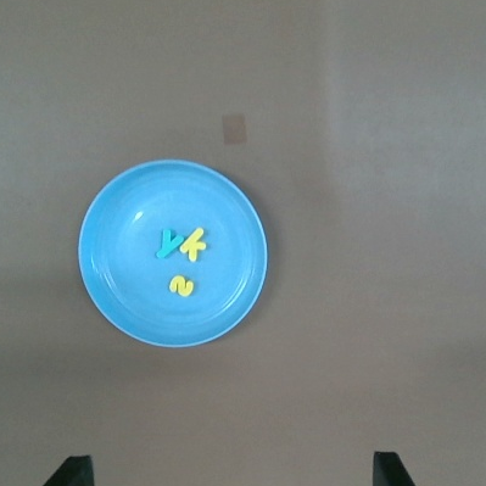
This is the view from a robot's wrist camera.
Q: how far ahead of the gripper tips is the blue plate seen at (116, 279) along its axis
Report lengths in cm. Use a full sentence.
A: The axial distance from the jaws to the blue plate seen at (116, 279) is 35.4 cm.
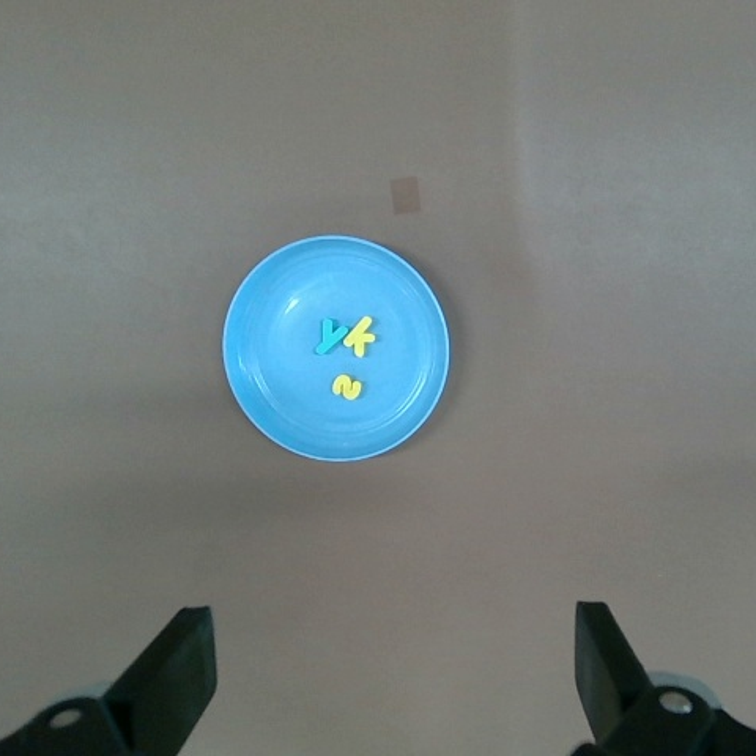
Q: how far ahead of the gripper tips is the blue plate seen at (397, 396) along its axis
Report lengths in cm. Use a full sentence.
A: The axial distance from the jaws to the blue plate seen at (397, 396) is 39.3 cm.
